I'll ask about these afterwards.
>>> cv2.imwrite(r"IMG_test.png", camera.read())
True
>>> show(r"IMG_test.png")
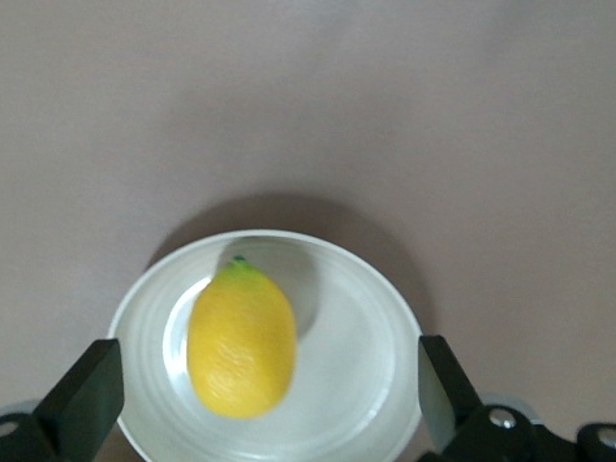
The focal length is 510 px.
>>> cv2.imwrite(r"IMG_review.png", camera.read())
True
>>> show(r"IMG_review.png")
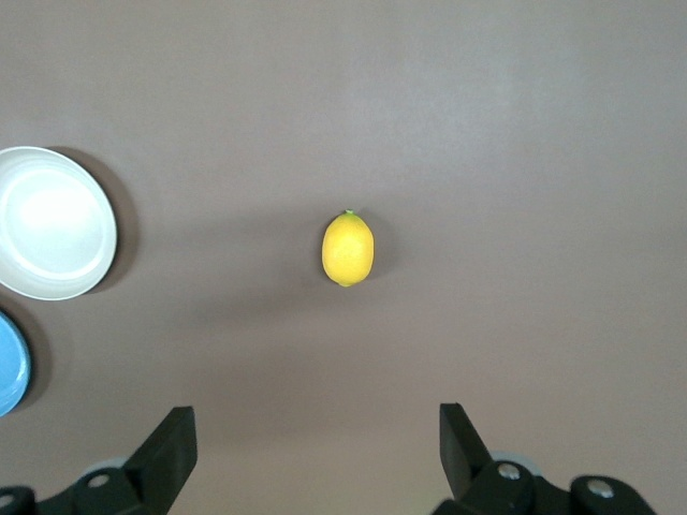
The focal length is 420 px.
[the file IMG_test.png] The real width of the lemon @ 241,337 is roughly 6.0 cm.
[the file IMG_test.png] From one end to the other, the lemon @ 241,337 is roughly 8.5 cm.
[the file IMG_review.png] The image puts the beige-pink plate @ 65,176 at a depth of 51.5 cm.
